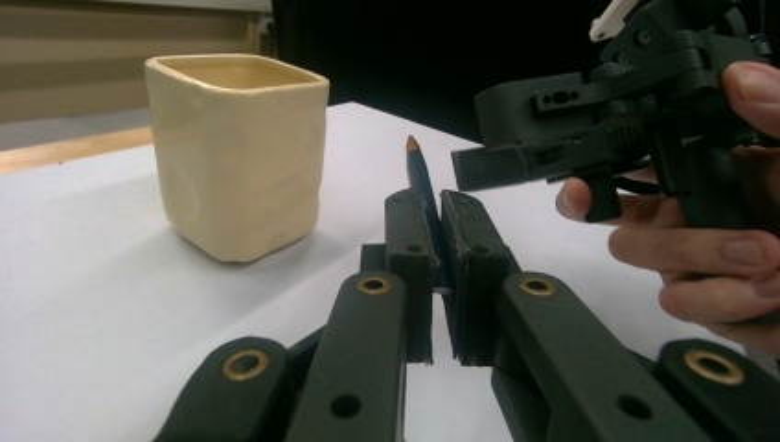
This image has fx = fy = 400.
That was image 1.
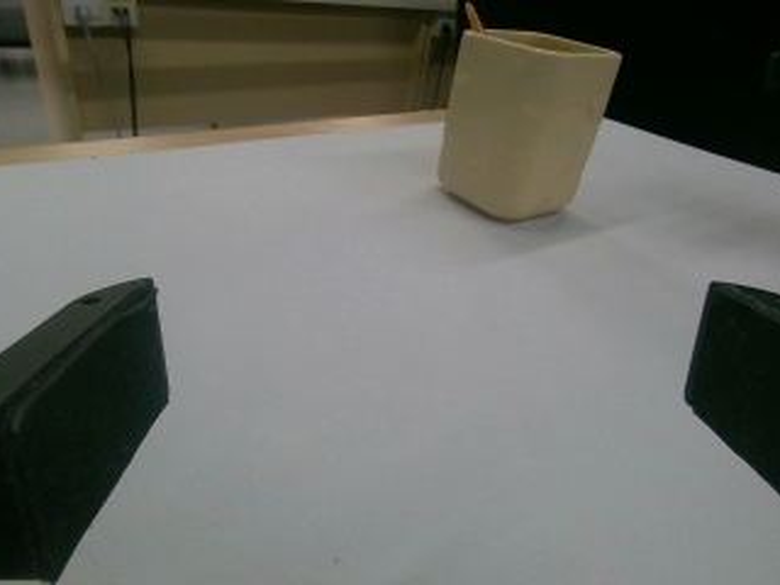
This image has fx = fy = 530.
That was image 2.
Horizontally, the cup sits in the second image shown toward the right.
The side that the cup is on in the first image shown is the left.
